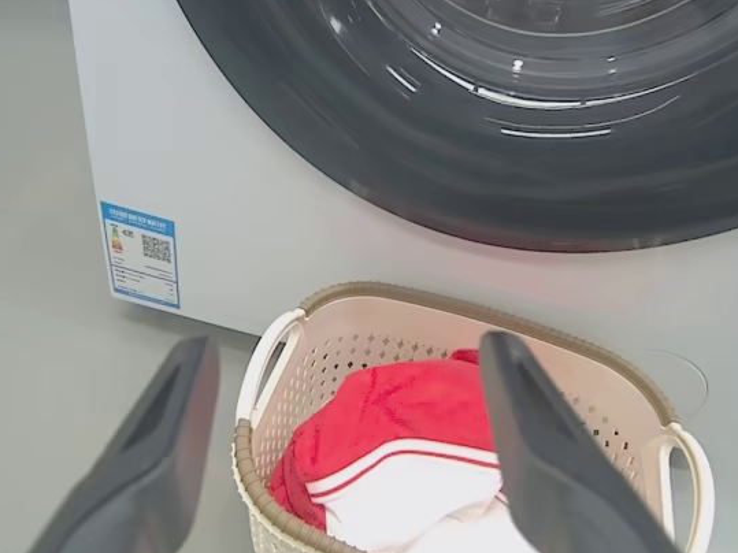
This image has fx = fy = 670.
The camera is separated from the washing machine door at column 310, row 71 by forty-four centimetres.
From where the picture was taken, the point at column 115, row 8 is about forty-five centimetres away.
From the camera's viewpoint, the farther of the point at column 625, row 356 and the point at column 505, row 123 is the point at column 625, row 356.
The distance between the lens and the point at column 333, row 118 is forty-five centimetres.
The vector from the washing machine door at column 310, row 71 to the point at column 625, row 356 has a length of thirty-four centimetres.
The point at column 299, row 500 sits forty-three centimetres from the camera.
